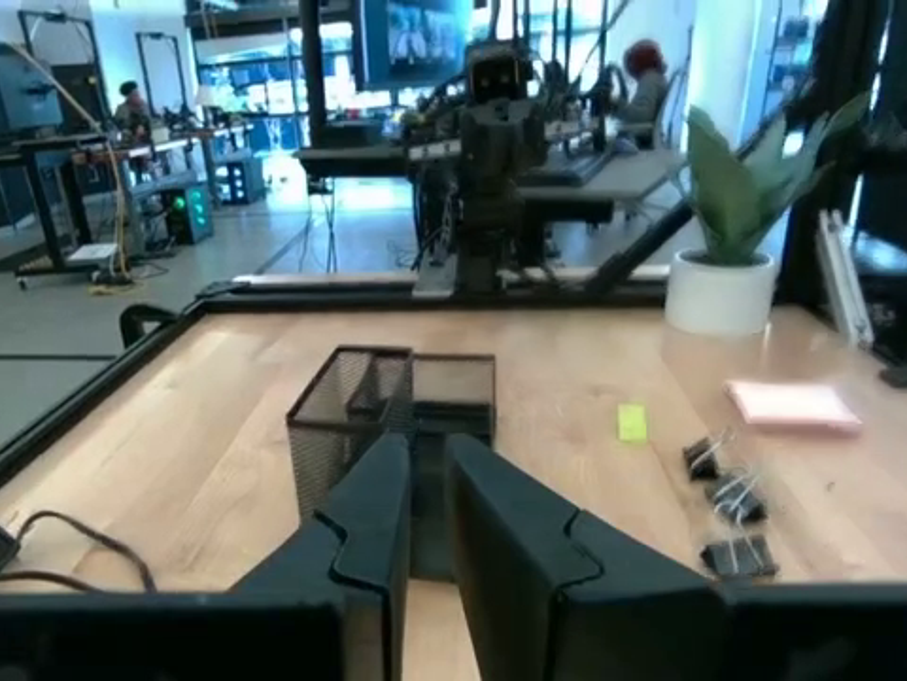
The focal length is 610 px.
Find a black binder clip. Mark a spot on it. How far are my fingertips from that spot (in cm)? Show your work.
Where the fingertips would meet: pixel (420, 453), depth ≈ 11.0 cm
Black binder clip: pixel (739, 558), depth ≈ 33.2 cm
Forward = object depth - fingertip depth = 33.2 - 11.0 = 22.2 cm
Right of the fingertips ≈ 19.6 cm
Down from the fingertips ≈ 9.7 cm
Total distance = √(forward² + right² + down²) = √(22.2² + 19.6² + 9.7²) = 31.2 cm
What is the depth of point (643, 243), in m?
0.696
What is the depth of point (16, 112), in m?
3.737
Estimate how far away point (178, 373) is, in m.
0.634
